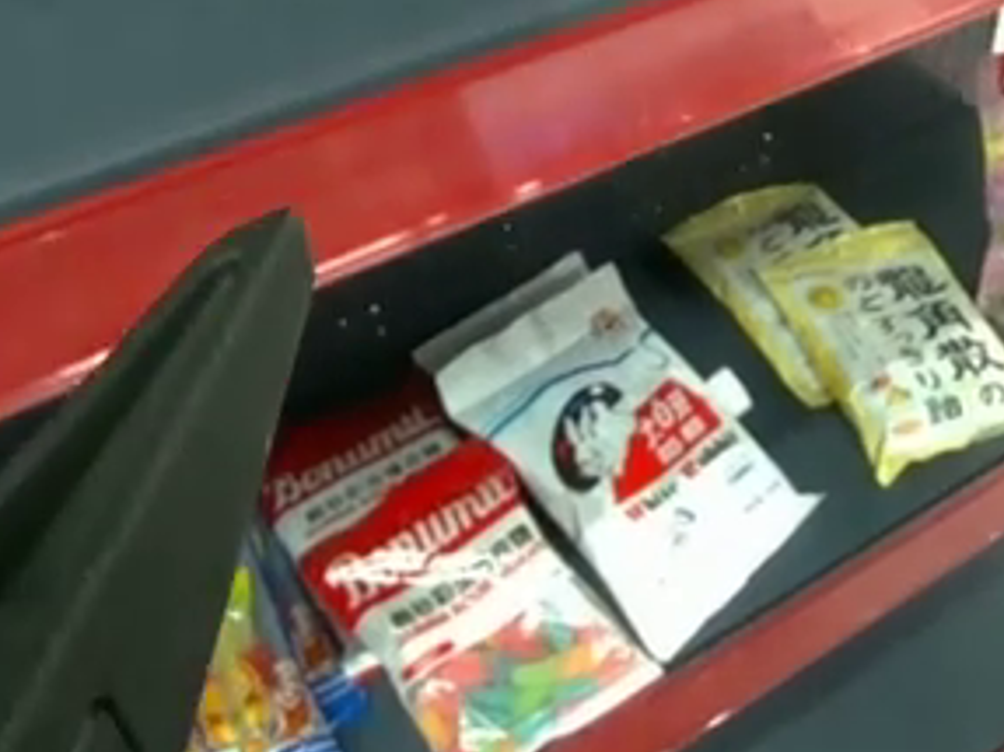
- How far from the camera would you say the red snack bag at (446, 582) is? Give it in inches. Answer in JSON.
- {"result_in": 24.3}
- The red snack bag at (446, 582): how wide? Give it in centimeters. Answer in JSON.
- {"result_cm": 10.3}
